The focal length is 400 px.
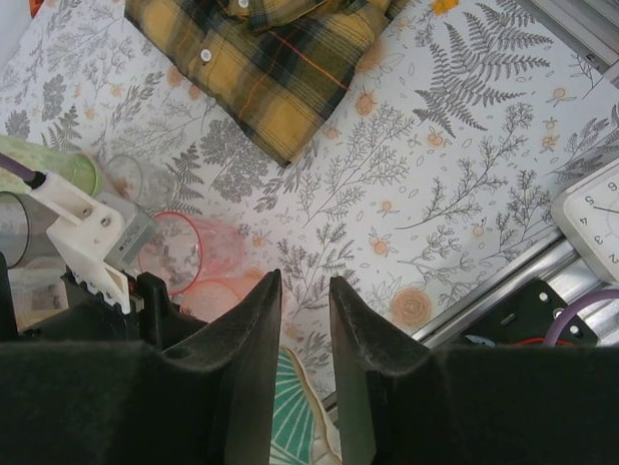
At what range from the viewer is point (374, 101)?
1.317 feet

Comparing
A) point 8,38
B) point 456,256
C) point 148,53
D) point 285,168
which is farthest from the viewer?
point 8,38

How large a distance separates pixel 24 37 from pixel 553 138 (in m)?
0.751

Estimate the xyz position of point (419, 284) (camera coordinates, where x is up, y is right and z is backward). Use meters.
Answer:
(-0.050, 0.107, -0.385)

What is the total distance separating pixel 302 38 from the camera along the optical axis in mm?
395

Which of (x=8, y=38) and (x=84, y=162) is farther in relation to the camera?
(x=8, y=38)

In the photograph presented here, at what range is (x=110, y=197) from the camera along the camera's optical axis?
0.867 ft

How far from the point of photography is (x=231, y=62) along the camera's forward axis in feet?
1.392

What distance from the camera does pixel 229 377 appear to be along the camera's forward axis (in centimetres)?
5.8

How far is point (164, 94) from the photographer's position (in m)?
0.506

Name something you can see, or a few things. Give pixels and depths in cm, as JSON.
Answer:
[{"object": "white clock", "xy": [598, 218], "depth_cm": 30.2}]

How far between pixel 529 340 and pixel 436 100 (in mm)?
235

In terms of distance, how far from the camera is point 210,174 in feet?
1.572

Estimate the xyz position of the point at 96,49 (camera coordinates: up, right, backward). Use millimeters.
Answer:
(260, -302, -554)

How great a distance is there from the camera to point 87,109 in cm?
56.1

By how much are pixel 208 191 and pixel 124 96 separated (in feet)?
0.639

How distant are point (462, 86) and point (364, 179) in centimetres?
12.7

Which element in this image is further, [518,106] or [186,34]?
[186,34]
